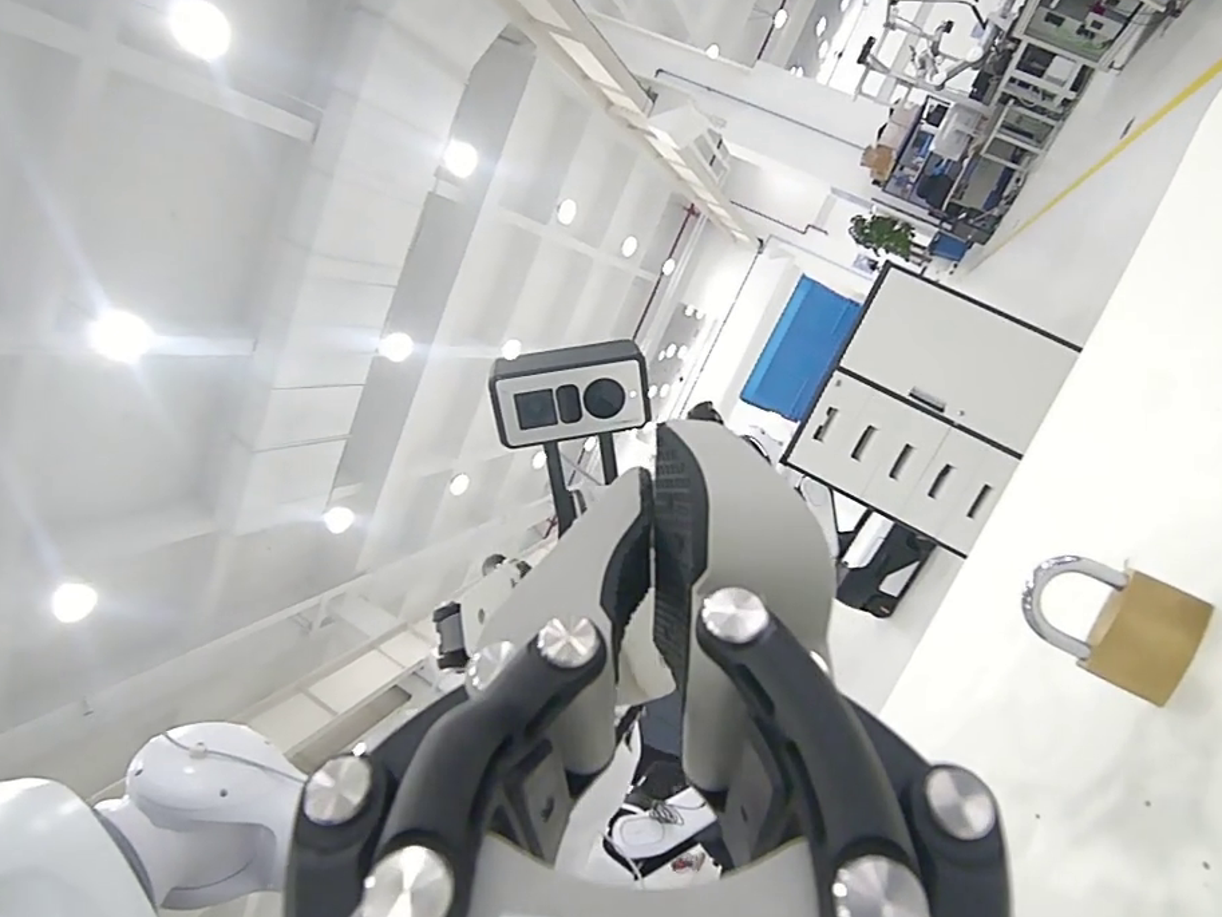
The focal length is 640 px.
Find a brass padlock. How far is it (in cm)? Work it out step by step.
Location: (1141, 633)
Opposite edges: (1087, 671), (1134, 569)
Apparent size = √((1134 - 1087)² + (671 - 569)²) = 112 px
Real size ≈ 4.8 cm
Distance from the camera = focal length · real size / apparent size = 640 · 4.8 / 112 = 27.4 cm
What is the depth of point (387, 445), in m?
5.249
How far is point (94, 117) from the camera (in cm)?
260.6
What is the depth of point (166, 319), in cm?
327.5
